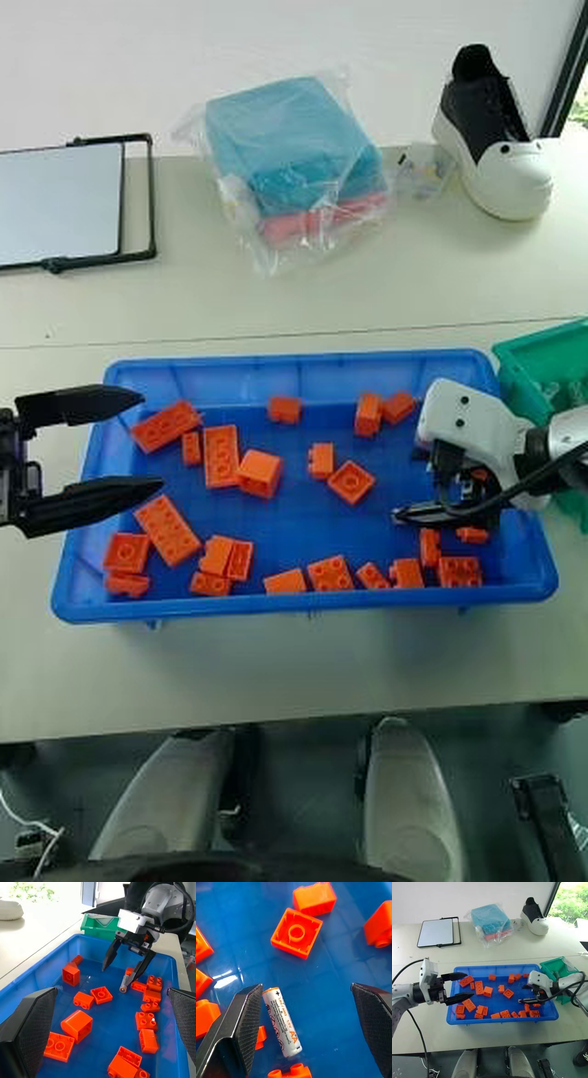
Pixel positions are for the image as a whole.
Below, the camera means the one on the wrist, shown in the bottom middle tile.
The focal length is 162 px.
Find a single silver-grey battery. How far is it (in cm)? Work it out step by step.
Location: (281, 1022)
Edges: (269, 988), (294, 1055)
Size in the image = √((294 − 269)² + (1055 − 988)²) = 72 px
True size ≈ 4.9 cm
Distance = focal length × true size ÷ size in the image = 162 × 4.9 ÷ 72 = 11.0 cm
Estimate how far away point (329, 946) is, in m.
0.140
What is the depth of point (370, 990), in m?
0.081
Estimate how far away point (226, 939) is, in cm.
14.6
